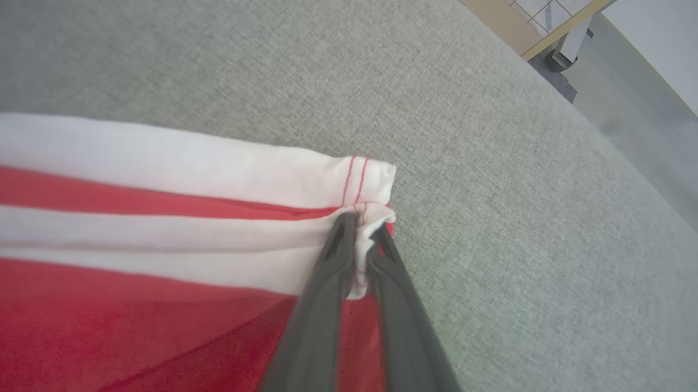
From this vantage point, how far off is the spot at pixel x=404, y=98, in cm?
It's 12.0 centimeters away.

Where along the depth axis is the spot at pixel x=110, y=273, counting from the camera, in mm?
About 77 millimeters from the camera.

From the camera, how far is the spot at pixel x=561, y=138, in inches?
Estimated at 5.6 inches.

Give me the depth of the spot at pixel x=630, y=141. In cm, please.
It's about 67.7 centimeters away.

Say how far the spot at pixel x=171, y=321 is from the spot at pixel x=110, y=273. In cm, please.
I get 2.3 centimeters.

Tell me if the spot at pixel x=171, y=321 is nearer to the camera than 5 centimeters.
No.

